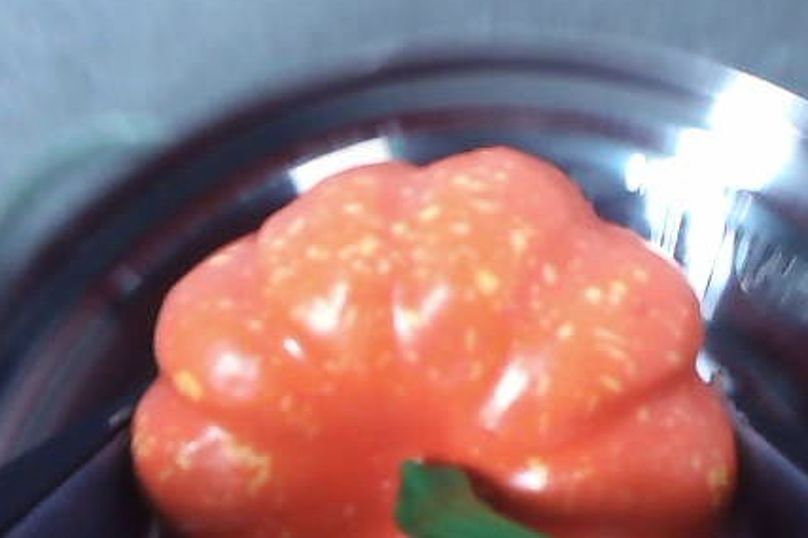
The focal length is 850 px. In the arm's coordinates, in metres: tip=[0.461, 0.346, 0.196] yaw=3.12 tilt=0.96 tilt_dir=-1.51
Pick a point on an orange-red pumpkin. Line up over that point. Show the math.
Orange-red pumpkin: pixel (438, 379)
Going straight down, the gripper lands at: (432, 406)
Gap right in the image ≈ 0.003 m
Gap up in the image ≈ -0.012 m (measured parallel to the ground, though from here the point appears above the landing spot)
Image right, in the arm's axes = (cos(yaw), sin(yaw)) = (cos(3.12), sin(3.12)) = (-1.000, 0.022)
Image up, in the arm's axes = (-sin(yaw), cos(yaw)) = (-0.022, -1.000)
Move = gap right × image right + gap up × image up = 0.003 × (-1.000, 0.022) + (-0.012) × (-0.022, -1.000) = (-0.003, 0.012) m
Goal = tip + move = (0.461, 0.346) + (-0.003, 0.012) = (0.458, 0.358) m
Length of the move = √((-0.003)² + 0.012²) = 0.012 m
Lined up before moving (within 0.02 m)? 0.012 < 0.02, so yes
